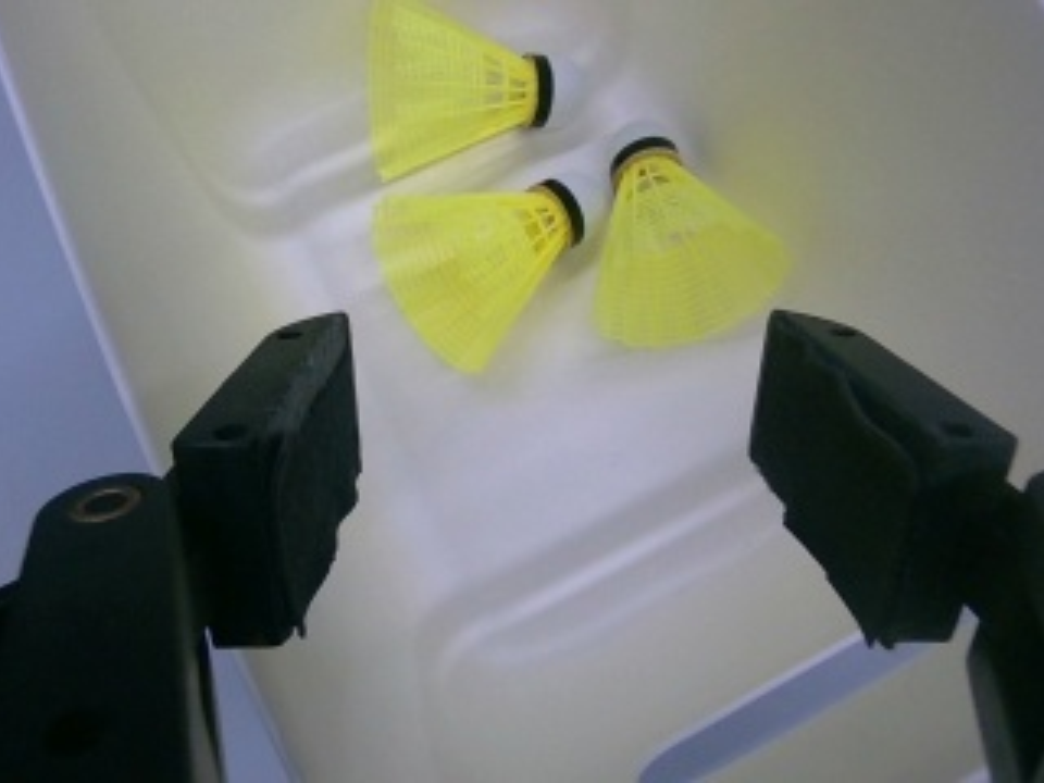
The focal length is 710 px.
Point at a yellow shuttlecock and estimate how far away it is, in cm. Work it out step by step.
Location: (693, 269)
Endpoints: (607, 233), (785, 255)
Size in pixels = √((785 − 607)² + (255 − 233)²) = 179 px
Physical size ≈ 5.9 cm
Depth = focal length × physical size ÷ size in pixels = 710 × 5.9 ÷ 179 = 23.4 cm
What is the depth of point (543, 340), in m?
0.27
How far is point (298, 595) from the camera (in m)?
0.08
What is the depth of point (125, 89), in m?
0.21
